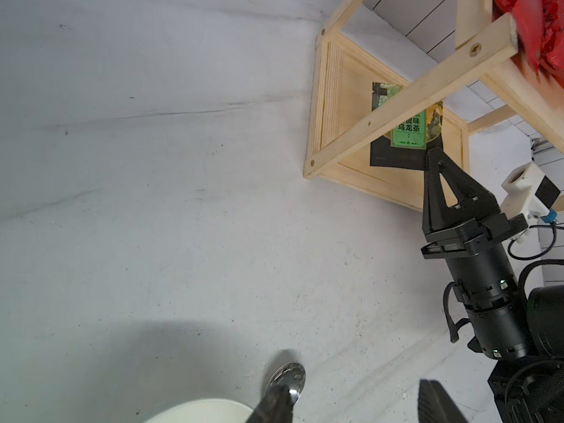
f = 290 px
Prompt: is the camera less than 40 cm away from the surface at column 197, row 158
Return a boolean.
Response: true

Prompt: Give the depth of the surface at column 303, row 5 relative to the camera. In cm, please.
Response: About 38.5 cm.

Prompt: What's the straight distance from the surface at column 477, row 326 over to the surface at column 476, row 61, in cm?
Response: ~20.5 cm

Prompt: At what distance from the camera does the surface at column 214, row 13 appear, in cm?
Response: The camera is 32.8 cm from the surface at column 214, row 13.

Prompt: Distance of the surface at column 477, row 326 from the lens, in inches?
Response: Depth: 9.1 in.

